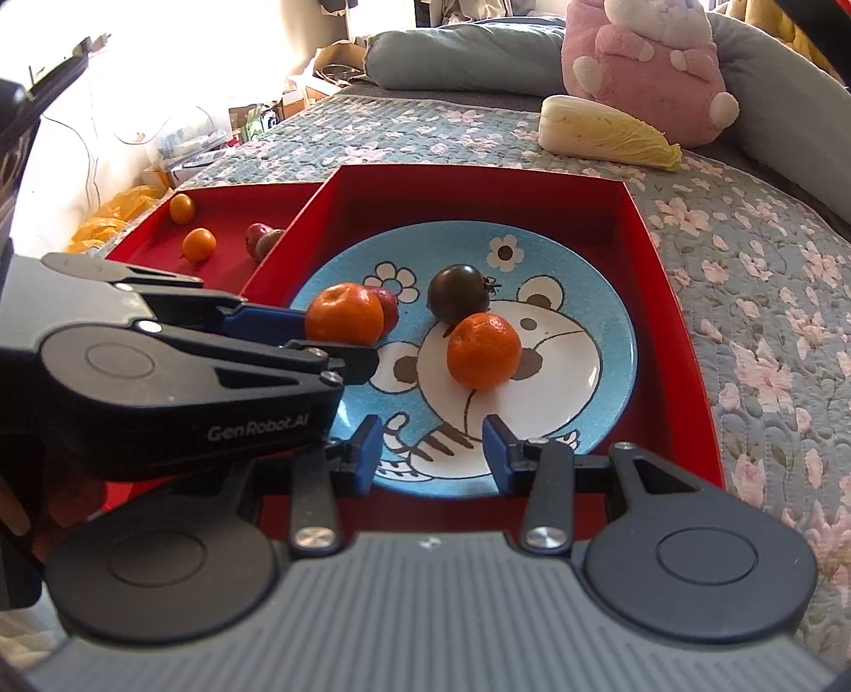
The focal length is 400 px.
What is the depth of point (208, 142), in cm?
108.4
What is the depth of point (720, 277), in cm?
28.5
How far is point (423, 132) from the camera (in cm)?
52.6
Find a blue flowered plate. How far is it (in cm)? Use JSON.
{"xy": [572, 385], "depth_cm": 20.8}
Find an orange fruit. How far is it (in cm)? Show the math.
Pixel: (483, 349)
Opposite edges: (484, 313), (484, 389)
Size in the image = 389 − 313 = 76 px
Real size ≈ 3.9 cm
Depth = focal length × real size ÷ size in the image = 400 × 3.9 ÷ 76 = 20.5 cm
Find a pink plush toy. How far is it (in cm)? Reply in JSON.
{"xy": [645, 58], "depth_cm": 43.9}
